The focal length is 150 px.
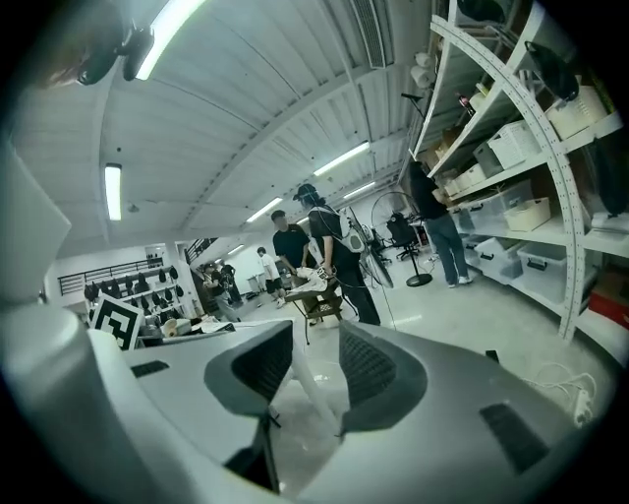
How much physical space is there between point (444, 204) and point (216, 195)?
3.803 meters

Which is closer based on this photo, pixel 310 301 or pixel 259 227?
pixel 310 301

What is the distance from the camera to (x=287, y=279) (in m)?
5.118

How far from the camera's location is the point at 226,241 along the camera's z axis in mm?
4747

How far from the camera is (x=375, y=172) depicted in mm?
4089

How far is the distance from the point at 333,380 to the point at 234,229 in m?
4.756

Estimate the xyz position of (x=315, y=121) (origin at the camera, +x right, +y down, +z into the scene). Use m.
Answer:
(0.037, -1.973, 1.886)

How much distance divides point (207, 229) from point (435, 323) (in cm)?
514.0

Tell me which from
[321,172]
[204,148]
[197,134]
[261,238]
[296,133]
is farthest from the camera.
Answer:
[261,238]

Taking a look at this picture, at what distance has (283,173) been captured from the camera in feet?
9.842

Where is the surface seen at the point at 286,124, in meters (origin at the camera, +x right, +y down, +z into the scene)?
(-0.353, -1.626, 1.592)

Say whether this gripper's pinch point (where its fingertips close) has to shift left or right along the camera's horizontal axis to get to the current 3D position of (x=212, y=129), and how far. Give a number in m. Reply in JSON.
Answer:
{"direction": "left", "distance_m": 1.258}

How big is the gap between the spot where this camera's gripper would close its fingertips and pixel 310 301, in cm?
193.9

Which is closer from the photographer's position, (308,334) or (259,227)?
(308,334)

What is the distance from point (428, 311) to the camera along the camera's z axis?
1.236m

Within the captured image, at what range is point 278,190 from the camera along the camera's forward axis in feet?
11.922

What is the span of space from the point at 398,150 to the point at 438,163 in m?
2.777

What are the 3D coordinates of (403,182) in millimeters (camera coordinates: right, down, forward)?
(2847, -2106, 4063)

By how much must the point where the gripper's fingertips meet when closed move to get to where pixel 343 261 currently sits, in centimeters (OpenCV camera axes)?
(26.2, 5.2, 114.3)

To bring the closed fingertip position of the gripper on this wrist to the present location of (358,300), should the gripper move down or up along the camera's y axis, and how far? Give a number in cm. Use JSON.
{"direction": "down", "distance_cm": 41.1}

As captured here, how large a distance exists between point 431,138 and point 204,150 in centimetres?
306.4

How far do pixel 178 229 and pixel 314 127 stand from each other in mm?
4000

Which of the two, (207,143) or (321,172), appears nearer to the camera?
(207,143)

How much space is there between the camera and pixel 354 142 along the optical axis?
105.11 inches

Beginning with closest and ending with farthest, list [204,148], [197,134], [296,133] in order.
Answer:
[197,134]
[204,148]
[296,133]

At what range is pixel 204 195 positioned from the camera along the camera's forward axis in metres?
2.455

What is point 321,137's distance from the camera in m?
2.291
